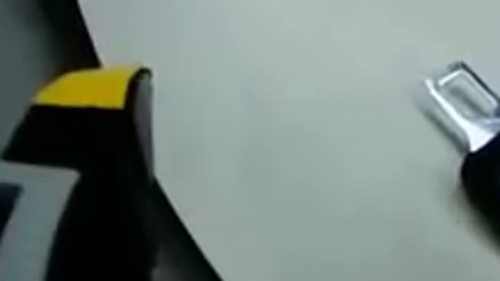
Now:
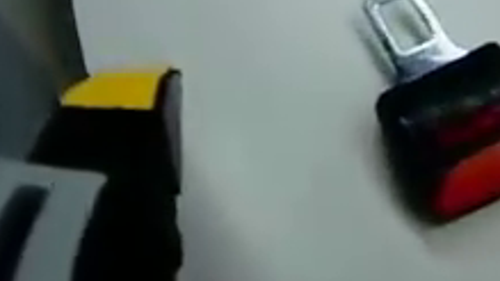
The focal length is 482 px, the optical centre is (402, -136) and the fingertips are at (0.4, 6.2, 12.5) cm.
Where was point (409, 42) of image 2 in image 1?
[471, 111]
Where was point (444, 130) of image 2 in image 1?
out of view
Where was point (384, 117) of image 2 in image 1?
[467, 173]
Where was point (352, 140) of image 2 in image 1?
[437, 195]
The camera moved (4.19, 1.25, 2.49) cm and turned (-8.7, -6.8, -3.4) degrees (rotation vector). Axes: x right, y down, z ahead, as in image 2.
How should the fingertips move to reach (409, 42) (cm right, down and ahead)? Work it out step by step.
Match in image 1: (471, 111)
Lens distortion: large, but it has little effect on this depth
Corrected for the turn = (471, 111) rotated by (8.7, 6.8, 3.4) degrees = (512, 34)
Parallax in x = 512 - 409 = 103 px
Pixels from centre = 512 - 402 = 110 px
Depth = (focal length * move right - pixels from centre * move ahead) / parallax = (482 * 4.19 - 110 * 2.49) / 103 = (2019.58 - 273.9) / 103 = 1745.68 / 103 = 16.9 cm
Right of the camera: about 0.3 cm
Down from the camera: about 6.6 cm
Offset = (right, down, depth) - fingertips = (0.3, 6.6, 16.9) - (0.4, 6.2, 12.5) = (-0.1, 0.4, 4.4) cm
Between the fingers? no
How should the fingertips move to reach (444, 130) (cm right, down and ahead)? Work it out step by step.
Match in image 1: out of view, so can't triangulate
Depth: about 12.2 cm
Right of the camera: about 1.2 cm
Down from the camera: about 7.6 cm
Offset = (right, down, depth) - fingertips = (1.2, 7.6, 12.2) - (0.4, 6.2, 12.5) = (0.8, 1.4, -0.3) cm
Between the fingers? maybe
